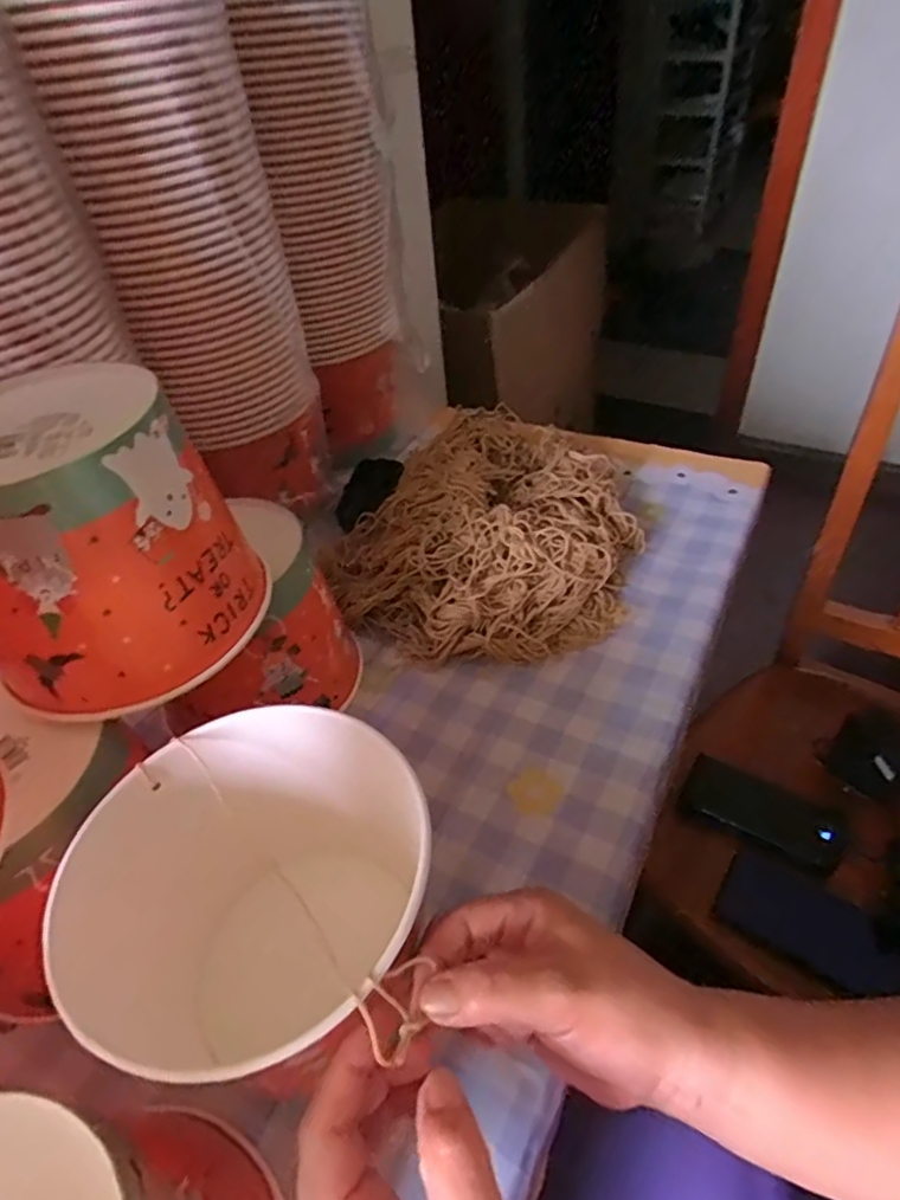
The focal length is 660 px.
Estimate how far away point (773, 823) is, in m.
0.684
